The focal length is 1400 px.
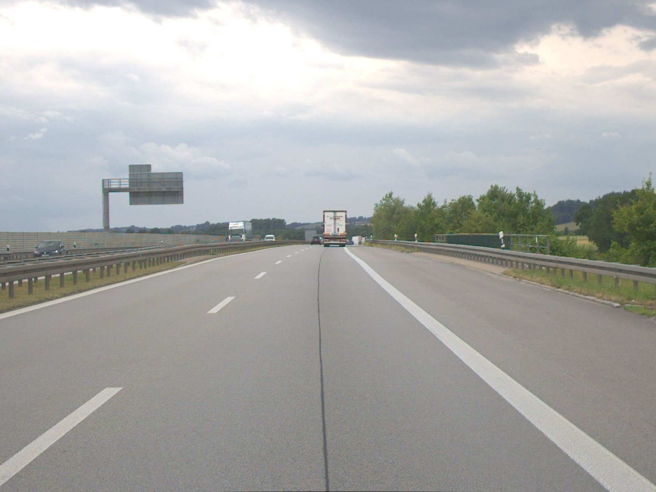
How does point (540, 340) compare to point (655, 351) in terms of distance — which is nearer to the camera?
point (655, 351)

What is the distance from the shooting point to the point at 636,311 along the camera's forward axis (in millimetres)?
25216

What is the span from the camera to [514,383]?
45.3ft

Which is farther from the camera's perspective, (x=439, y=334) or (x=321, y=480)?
(x=439, y=334)

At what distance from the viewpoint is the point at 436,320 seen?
901 inches

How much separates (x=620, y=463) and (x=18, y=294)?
76.3ft

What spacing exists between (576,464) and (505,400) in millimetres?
3425

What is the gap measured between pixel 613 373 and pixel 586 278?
70.6ft

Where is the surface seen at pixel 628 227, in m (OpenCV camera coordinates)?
(9.50, -0.58, 44.42)

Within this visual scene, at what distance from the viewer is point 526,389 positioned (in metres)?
13.4

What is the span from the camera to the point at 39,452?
9.59 metres

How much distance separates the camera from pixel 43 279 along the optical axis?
3258cm

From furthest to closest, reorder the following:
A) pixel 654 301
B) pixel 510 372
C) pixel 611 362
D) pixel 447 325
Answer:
pixel 654 301
pixel 447 325
pixel 611 362
pixel 510 372

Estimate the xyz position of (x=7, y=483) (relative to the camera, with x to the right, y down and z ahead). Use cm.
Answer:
(-192, 141, 842)

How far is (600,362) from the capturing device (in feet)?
52.8

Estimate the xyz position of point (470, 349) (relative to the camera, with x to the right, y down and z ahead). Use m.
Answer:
(1.79, 1.30, 17.71)

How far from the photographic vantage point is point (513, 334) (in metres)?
20.0

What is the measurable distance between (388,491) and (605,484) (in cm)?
133

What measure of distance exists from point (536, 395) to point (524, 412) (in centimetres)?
127

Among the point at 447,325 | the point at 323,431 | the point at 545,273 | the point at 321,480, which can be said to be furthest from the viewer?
the point at 545,273

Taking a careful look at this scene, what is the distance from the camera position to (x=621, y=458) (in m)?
9.37

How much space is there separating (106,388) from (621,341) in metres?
8.20

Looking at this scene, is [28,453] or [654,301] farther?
[654,301]
